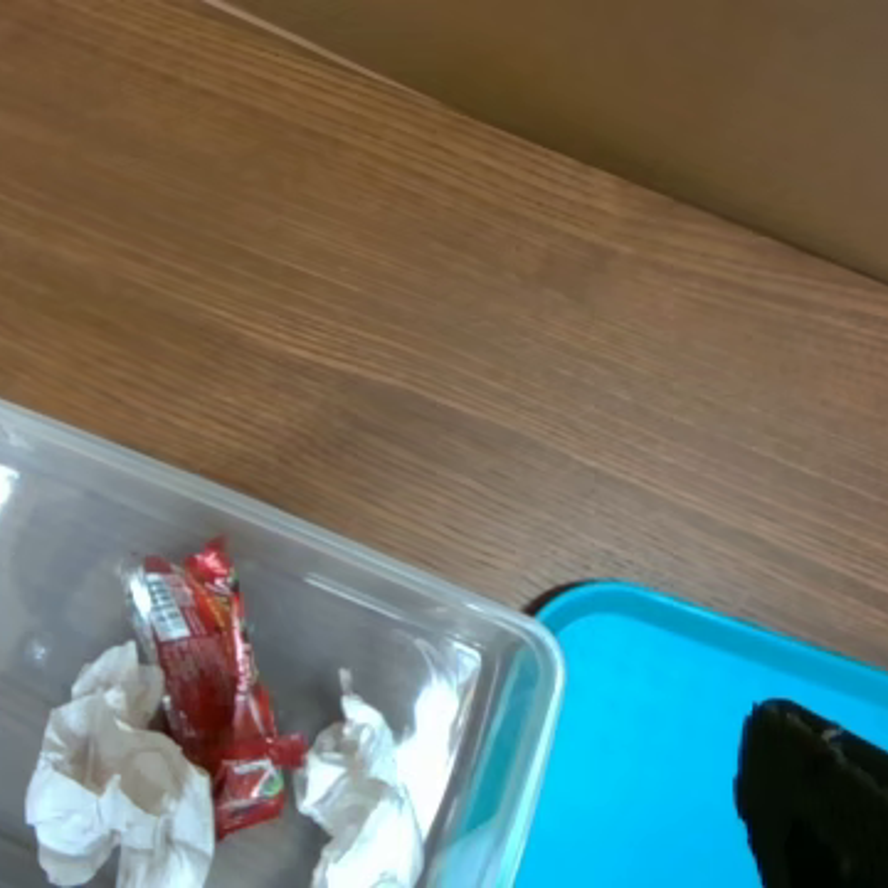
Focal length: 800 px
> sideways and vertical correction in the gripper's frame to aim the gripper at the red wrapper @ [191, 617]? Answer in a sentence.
Shift 3.0 inches left and 6.2 inches down.
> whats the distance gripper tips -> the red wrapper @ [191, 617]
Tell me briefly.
Around 11.0 inches to the red wrapper.
